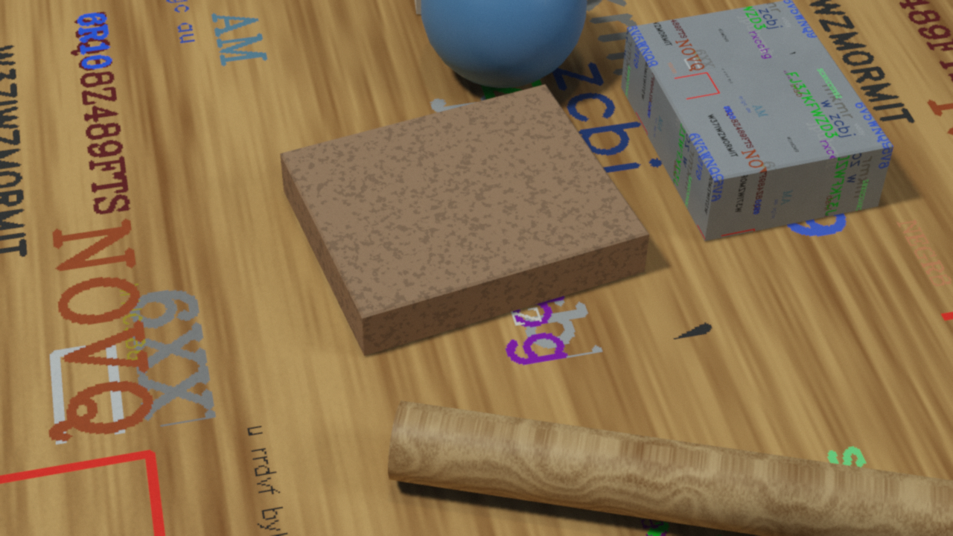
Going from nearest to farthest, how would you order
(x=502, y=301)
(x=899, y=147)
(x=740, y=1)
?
(x=502, y=301), (x=899, y=147), (x=740, y=1)

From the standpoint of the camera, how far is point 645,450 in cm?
48.9

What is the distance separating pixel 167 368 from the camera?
1.780 ft

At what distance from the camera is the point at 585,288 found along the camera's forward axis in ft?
1.86

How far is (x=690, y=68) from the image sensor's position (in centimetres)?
60.6

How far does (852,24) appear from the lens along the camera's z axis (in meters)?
0.68

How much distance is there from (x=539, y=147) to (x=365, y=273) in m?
0.09

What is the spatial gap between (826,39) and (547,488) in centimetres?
26.9

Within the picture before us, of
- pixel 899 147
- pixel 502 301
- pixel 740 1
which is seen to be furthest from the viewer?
pixel 740 1

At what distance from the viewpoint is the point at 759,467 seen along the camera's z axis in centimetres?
48.5

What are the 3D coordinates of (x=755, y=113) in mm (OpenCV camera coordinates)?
(100, -55, 589)

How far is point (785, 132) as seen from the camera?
22.92 inches

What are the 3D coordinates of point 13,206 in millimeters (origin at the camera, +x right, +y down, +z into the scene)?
(-168, -22, 595)

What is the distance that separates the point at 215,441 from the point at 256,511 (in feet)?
0.10

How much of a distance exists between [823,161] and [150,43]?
10.76 inches

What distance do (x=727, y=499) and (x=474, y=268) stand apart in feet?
0.40

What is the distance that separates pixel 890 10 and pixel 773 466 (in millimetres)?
272

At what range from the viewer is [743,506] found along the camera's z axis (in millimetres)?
482

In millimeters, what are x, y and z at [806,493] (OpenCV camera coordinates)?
(97, 66, 481)

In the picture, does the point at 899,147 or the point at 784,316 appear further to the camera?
the point at 899,147

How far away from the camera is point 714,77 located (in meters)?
0.60
